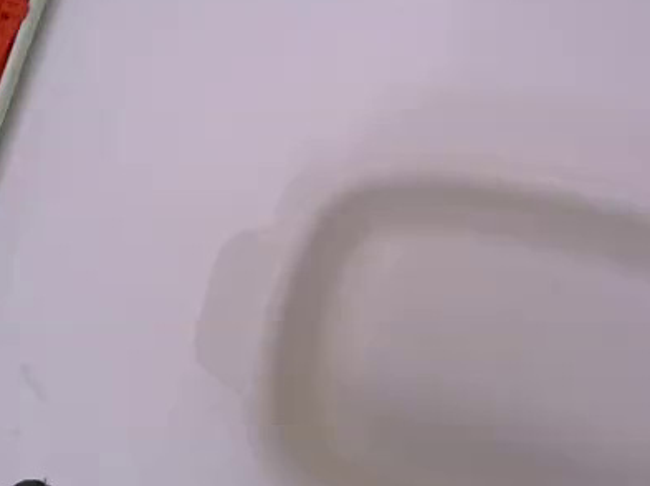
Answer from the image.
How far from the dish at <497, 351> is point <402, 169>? Best guess: 0.09 meters.
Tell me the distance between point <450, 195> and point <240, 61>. ~0.12 meters
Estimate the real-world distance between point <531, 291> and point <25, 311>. I'd say 0.22 meters.
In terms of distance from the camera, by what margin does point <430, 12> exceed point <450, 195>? Something like 0.05 meters.
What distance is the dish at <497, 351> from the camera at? Roughly 0.27 meters from the viewpoint.
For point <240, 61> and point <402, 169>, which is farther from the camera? Point <240, 61> sits farther back.
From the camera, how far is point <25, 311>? The depth is 0.29 meters.
